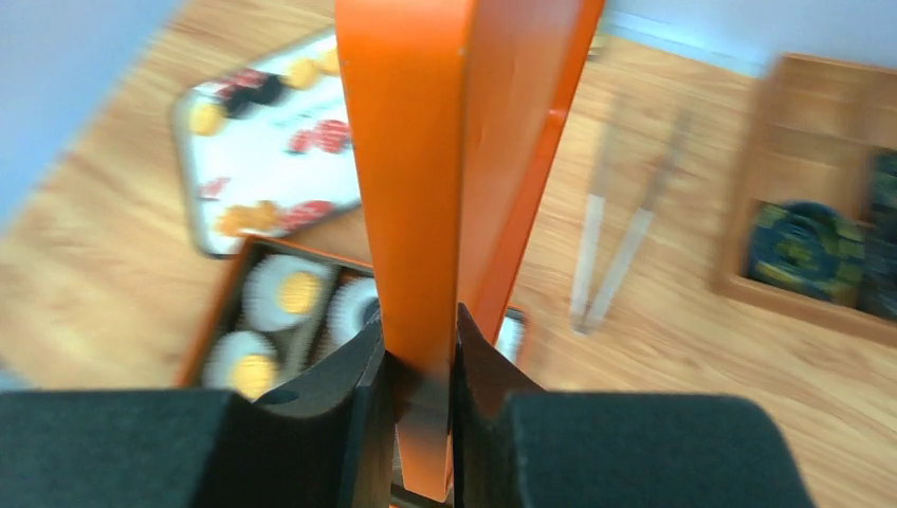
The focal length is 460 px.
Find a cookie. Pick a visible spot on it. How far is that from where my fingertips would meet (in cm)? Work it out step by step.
Where the fingertips would meet: at (426, 311), depth: about 14.9 cm
Cookie: at (206, 115), depth: about 59.6 cm
Ahead = object depth - fingertip depth = 59.6 - 14.9 = 44.7 cm
Right of the fingertips: about -30.7 cm
Down from the fingertips: about -19.8 cm
Total distance = sqrt(ahead^2 + right^2 + down^2) = sqrt(44.7^2 + (-30.7)^2 + (-19.8)^2) = 57.7 cm
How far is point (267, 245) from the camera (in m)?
0.51
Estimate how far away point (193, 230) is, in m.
0.56
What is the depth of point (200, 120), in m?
0.60
